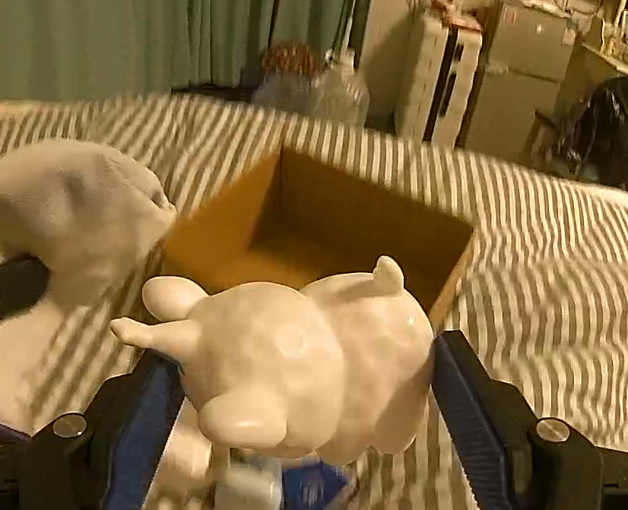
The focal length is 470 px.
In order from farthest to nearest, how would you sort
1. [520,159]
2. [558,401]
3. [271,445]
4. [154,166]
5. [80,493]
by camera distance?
[520,159]
[154,166]
[558,401]
[271,445]
[80,493]

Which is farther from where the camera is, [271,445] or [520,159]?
[520,159]

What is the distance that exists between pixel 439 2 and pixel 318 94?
74.2 centimetres

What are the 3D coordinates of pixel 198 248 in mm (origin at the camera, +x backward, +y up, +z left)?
(-421, 5, 106)

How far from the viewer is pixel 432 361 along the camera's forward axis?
108mm

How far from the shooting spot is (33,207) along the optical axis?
0.448 feet

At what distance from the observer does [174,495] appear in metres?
0.315

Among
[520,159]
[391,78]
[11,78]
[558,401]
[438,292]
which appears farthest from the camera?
[391,78]

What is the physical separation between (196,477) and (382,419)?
0.870 feet

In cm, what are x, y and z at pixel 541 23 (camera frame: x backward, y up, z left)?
(-168.1, 98.5, -99.8)

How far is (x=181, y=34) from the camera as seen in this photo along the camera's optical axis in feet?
6.851

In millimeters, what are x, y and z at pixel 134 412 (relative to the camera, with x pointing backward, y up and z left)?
(-80, -30, 33)

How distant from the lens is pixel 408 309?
0.364ft

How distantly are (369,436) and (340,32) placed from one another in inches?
95.28

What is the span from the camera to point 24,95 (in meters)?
1.003

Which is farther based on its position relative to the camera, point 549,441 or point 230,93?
point 230,93

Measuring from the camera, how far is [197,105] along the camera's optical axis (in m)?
0.659

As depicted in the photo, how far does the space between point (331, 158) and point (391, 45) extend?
1.829 metres

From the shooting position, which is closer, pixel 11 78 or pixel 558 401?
pixel 558 401

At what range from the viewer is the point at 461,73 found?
181.9 centimetres

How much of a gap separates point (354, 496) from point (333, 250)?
27.0 centimetres

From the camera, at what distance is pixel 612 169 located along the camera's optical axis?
127.7 centimetres

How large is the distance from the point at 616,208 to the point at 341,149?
1.562 feet
